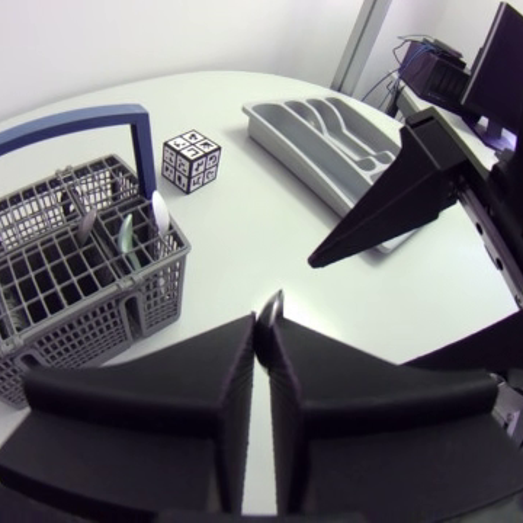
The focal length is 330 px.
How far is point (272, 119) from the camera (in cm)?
61.8
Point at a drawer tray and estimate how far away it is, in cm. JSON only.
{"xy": [340, 131], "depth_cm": 66.8}
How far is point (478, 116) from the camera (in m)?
1.175
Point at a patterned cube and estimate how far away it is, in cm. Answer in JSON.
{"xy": [191, 160], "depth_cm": 42.6}
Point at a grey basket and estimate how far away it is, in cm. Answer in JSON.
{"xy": [48, 284], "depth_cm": 20.8}
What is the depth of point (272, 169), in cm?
55.4
